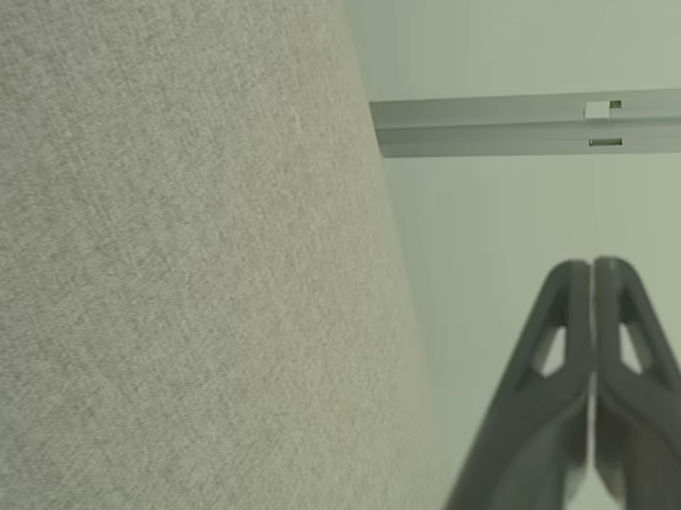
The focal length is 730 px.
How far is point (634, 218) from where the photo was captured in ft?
2.30

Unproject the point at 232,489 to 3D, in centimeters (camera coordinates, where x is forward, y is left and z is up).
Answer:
(27.3, 3.5, -8.0)

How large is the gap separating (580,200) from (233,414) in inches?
21.09

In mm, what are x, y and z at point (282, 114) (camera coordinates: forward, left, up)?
(316, 21, 58)

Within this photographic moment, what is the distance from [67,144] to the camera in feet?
0.69

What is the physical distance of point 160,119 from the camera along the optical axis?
243 millimetres

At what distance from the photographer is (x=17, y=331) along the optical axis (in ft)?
0.64

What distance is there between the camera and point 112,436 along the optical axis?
0.730 ft

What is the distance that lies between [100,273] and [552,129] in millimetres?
553

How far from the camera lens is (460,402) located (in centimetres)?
93.6

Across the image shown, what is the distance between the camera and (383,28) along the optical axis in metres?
0.71

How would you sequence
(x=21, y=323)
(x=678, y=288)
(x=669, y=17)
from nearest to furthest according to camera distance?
(x=21, y=323) → (x=669, y=17) → (x=678, y=288)

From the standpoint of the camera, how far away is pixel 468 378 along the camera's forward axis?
909 mm

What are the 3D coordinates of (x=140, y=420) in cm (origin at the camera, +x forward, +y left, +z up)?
(23.3, 5.4, -4.7)

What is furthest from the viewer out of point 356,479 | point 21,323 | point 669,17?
point 669,17

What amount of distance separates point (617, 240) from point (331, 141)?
46.3cm

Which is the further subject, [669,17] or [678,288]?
[678,288]

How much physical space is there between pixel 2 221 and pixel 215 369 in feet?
0.31

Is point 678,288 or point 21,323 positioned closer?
point 21,323

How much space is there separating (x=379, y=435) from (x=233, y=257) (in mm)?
170

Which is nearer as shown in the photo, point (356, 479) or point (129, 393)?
point (129, 393)

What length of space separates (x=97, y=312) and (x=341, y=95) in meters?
0.20

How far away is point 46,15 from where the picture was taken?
0.20 m
